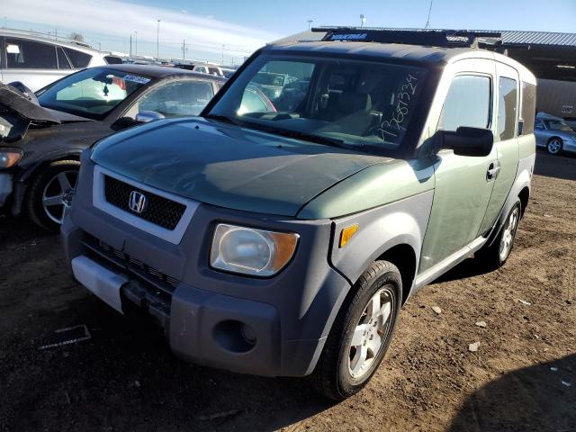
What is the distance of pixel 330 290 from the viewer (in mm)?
2191

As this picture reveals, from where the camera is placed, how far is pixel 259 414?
2.57 metres

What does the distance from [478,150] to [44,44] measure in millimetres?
8673

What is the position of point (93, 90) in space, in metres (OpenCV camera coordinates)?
(-2.19, -1.41, 5.49)

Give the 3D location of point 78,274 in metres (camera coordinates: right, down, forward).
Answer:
(-1.16, 0.32, 2.71)

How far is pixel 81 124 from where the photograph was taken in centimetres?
480

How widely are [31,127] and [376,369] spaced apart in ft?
12.1

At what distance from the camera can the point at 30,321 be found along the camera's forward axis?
3.15 meters

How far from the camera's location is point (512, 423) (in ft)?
8.95

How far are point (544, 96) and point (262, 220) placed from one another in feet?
99.7

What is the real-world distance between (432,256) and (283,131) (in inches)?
50.2

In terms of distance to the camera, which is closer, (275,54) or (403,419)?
(403,419)

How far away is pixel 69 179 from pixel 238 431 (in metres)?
3.20

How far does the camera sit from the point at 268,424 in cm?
252

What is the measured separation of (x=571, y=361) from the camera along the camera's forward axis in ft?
11.4

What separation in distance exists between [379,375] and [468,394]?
0.54 metres

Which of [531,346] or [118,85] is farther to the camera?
[118,85]

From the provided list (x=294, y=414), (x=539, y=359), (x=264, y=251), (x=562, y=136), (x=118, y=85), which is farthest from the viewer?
(x=562, y=136)

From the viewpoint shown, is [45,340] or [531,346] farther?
[531,346]

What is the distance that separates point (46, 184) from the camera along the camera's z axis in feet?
14.6

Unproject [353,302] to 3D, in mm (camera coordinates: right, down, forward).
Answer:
(316, 421, 2365)

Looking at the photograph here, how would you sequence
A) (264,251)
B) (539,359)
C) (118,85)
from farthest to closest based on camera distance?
(118,85), (539,359), (264,251)

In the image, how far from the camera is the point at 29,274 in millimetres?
3812
